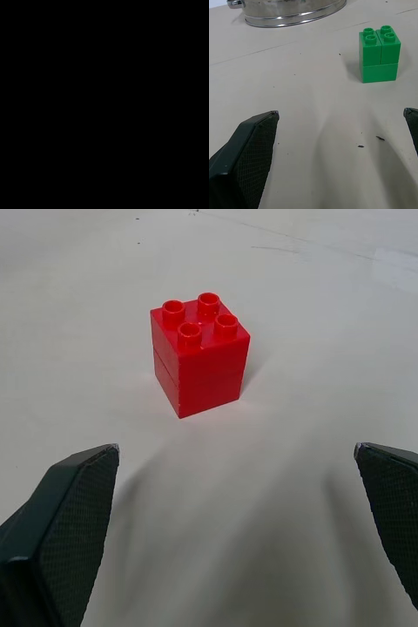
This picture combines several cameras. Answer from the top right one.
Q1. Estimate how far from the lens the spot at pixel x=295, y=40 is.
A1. about 27.7 centimeters

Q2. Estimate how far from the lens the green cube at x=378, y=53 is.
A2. about 15.4 centimeters

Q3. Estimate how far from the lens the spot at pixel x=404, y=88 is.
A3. about 15.9 centimeters

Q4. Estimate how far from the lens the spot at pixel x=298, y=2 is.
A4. about 30.5 centimeters

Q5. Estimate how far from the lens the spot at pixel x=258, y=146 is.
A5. about 7.4 centimeters

